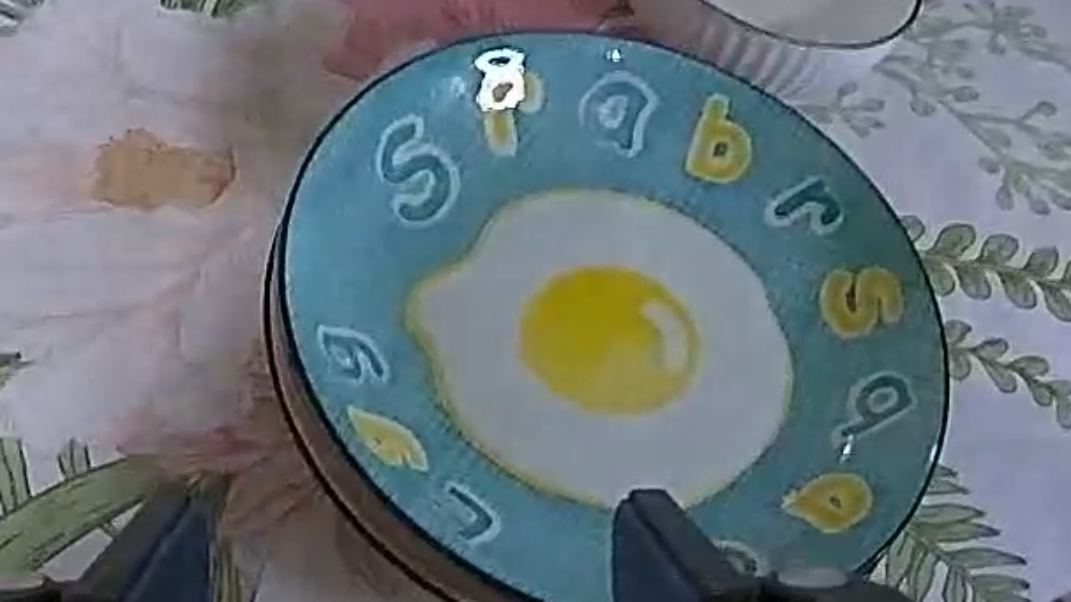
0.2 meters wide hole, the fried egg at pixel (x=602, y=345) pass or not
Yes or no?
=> yes
